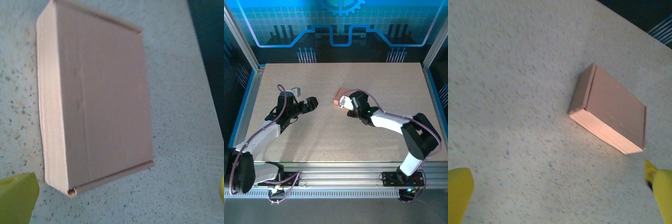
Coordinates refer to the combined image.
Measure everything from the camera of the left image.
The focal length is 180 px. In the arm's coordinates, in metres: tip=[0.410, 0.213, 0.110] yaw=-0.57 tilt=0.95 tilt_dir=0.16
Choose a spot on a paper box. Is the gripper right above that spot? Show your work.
Paper box: at (101, 98)
Where the gripper would land: (71, 168)
Gap right in the picture: about 0.027 m
Gap up in the picture: about 0.055 m
Picture right, in the arm's axes = (cos(yaw), sin(yaw)) = (cos(-0.57), sin(-0.57)) = (0.842, -0.540)
Picture up, in the arm's axes = (-sin(yaw), cos(yaw)) = (0.540, 0.842)
Move = gap right * picture right + gap up * picture up = 0.027 * (0.842, -0.540) + 0.055 * (0.540, 0.842) = (0.052, 0.032) m
New position = tip + move = (0.410, 0.213) + (0.052, 0.032) = (0.462, 0.245) m
Length of the move = sqrt(0.052^2 + 0.032^2) = 0.061 m
Lined up (within 0.02 m)? 0.061 >= 0.02, so no
